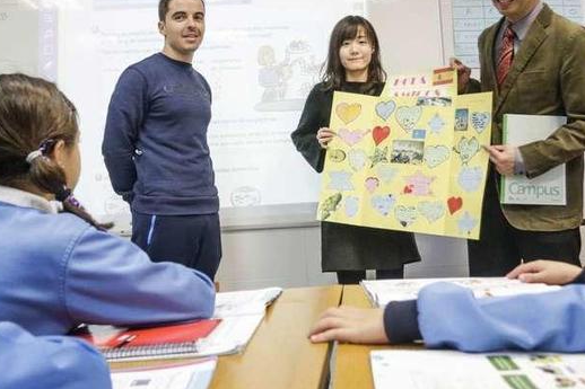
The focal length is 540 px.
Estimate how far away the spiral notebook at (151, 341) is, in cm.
81.7
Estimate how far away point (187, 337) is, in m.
0.905
